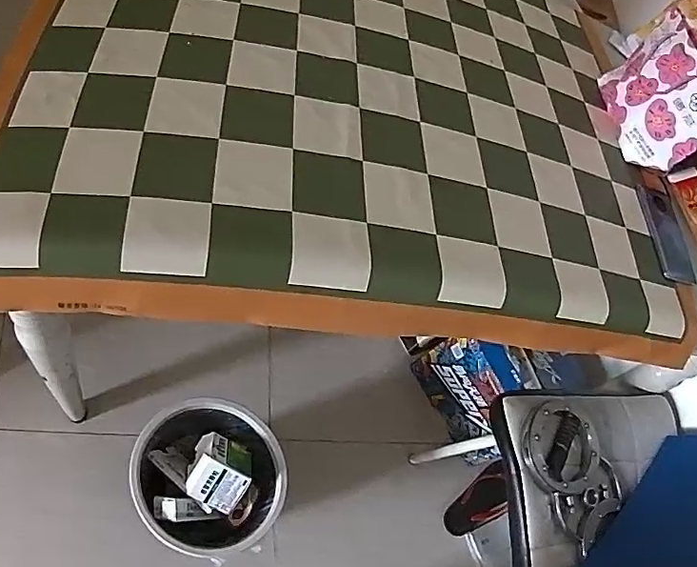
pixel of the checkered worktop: [319, 129]
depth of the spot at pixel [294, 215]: 0.55 m
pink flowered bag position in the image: [671, 100]
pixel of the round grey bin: [148, 500]
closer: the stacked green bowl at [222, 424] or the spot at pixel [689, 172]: not found
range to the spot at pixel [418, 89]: 0.70 m
